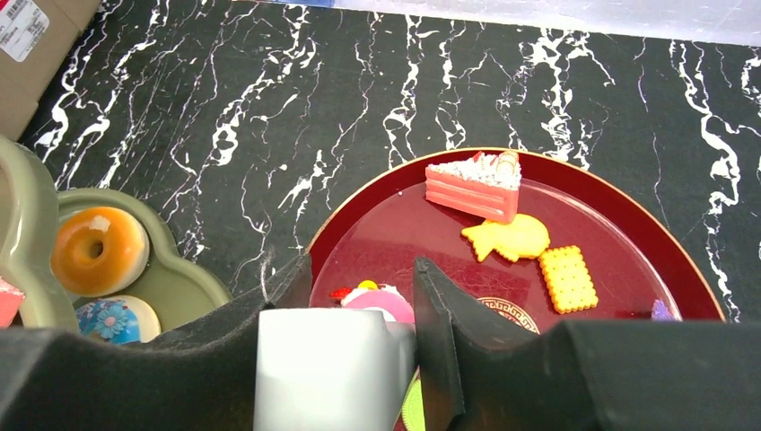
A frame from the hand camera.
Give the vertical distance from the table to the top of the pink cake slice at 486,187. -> About 51 mm.
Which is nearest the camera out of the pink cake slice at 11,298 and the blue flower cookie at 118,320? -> The pink cake slice.
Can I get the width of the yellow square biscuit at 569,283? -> About 32 mm.
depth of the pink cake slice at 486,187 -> About 281 mm.
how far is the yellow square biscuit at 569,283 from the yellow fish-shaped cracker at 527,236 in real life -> About 45 mm.
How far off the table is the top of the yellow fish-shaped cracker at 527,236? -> About 22 mm.
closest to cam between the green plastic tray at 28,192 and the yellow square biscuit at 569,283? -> The green plastic tray.
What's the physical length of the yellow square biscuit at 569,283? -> About 47 mm.
